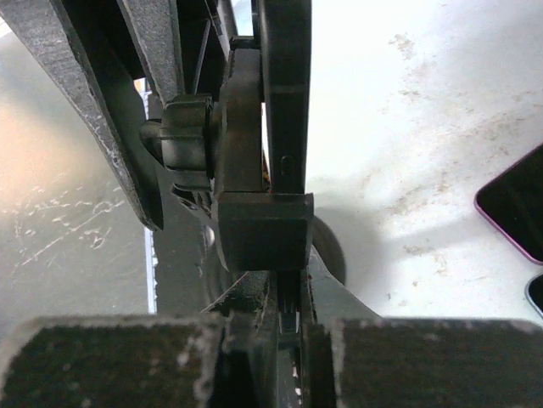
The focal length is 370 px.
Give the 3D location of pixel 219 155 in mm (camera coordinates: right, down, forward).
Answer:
(-12, -11, 86)

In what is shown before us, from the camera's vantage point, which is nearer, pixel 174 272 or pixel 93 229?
pixel 174 272

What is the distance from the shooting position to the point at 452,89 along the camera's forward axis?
31.8cm

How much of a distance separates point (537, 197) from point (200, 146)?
0.266m

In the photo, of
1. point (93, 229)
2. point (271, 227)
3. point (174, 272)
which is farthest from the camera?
point (93, 229)

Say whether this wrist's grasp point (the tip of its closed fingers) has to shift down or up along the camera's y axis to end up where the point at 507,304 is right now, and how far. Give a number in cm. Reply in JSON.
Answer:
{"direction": "down", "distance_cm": 5.2}

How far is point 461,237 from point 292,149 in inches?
9.71

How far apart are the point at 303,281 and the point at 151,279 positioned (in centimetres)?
29.0

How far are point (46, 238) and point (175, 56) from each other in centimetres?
39.8

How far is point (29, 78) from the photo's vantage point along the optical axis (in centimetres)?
58.8

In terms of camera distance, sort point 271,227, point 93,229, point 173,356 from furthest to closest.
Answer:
1. point 93,229
2. point 271,227
3. point 173,356

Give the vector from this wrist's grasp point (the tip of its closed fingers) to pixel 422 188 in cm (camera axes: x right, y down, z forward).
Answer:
(11.8, -3.1, 14.6)

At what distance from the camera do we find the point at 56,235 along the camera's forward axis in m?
0.429

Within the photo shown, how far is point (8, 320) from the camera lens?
16.04 inches

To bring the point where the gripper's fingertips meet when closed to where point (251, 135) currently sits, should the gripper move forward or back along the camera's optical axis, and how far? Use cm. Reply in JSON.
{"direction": "back", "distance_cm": 6.3}

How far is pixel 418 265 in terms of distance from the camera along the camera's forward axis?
0.900ft

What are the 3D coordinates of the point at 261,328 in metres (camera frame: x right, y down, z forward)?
(-0.002, 0.024, 0.069)

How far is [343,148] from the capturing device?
0.337m

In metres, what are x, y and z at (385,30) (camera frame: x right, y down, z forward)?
(0.119, -0.180, 0.371)

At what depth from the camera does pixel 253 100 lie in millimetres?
90

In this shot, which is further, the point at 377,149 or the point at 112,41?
the point at 377,149

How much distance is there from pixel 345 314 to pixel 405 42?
355 mm

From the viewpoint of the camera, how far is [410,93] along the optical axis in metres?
0.333

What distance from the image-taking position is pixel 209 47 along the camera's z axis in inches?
6.25

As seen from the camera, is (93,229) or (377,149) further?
(93,229)

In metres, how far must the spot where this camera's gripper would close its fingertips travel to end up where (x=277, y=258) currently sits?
0.067

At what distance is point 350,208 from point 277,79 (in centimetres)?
26.1
